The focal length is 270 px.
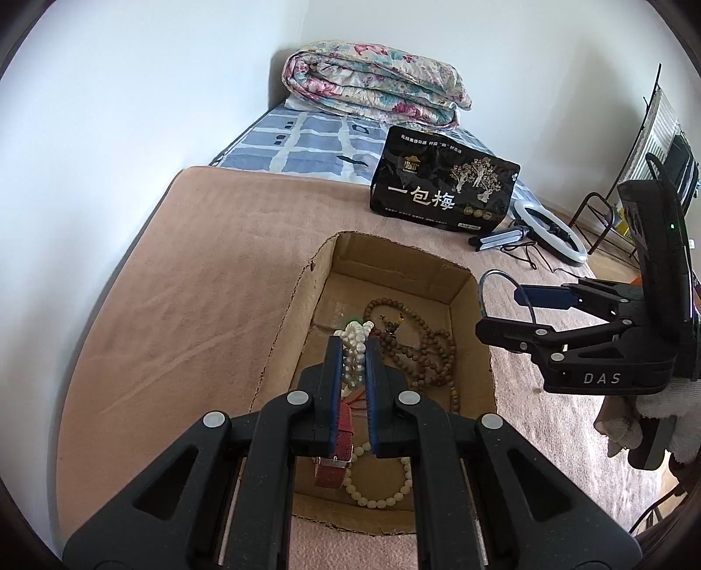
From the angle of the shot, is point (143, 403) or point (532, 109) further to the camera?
point (532, 109)

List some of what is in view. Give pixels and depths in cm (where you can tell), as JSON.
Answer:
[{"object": "pearl bracelet", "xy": [356, 346]}, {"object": "cardboard box", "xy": [302, 302], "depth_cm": 23.8}]

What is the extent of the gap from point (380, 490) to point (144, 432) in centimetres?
20.6

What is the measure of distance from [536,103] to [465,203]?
158.3 centimetres

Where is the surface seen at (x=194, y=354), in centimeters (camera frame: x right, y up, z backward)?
(-14.8, -7.4, -21.7)

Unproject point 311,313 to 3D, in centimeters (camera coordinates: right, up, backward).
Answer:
(-4.0, -3.7, -26.5)

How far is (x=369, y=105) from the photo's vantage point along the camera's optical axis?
0.874 meters

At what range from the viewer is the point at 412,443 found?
6.1 cm

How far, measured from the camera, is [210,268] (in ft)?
0.951

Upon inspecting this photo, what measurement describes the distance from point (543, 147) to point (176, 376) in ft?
6.991

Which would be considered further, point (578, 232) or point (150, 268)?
point (578, 232)

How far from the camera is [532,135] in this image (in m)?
1.321

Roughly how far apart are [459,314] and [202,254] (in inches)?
12.46

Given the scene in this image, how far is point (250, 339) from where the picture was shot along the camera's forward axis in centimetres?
24.4

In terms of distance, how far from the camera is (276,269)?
310mm

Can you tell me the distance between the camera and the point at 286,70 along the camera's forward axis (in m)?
0.727

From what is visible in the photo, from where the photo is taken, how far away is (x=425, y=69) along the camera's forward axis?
0.752 m

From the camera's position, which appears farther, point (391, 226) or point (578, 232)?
point (578, 232)
